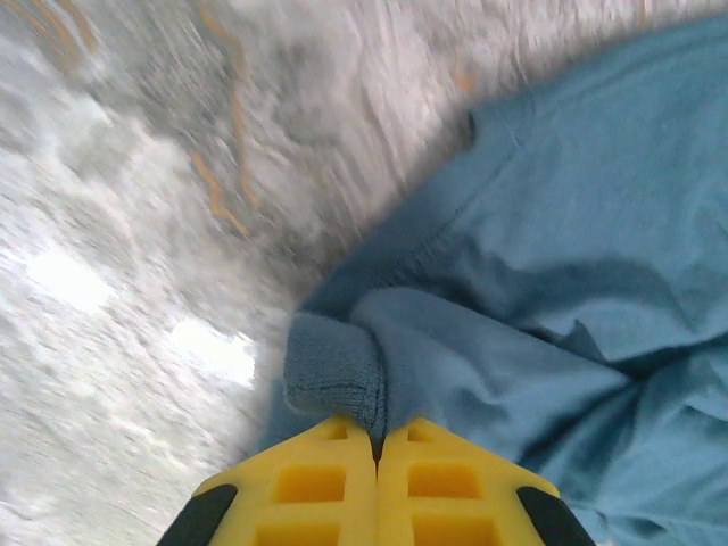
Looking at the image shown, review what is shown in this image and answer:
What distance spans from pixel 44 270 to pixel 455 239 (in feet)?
0.44

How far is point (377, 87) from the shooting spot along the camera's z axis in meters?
0.13

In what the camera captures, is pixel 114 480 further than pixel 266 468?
Yes

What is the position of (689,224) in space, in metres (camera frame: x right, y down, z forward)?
(0.128, -0.020, 0.176)

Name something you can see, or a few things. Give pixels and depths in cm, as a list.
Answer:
- teal-blue t-shirt (336, 371): 9.2 cm

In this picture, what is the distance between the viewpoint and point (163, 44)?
11.8cm

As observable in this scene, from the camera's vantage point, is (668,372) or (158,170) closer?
(158,170)

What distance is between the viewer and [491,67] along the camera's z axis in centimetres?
13.9

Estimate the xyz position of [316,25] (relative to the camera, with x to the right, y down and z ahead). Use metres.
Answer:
(-0.015, -0.069, 0.124)

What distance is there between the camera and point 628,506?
21.5 cm

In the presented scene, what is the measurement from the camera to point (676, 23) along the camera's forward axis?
145 millimetres

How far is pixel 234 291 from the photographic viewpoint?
153 mm

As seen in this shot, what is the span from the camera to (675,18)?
0.14m

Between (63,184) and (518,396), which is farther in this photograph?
(518,396)

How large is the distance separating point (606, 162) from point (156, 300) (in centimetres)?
16.4

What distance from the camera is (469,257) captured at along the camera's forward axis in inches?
6.36

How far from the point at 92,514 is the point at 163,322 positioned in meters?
0.10

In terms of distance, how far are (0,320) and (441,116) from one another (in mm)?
155
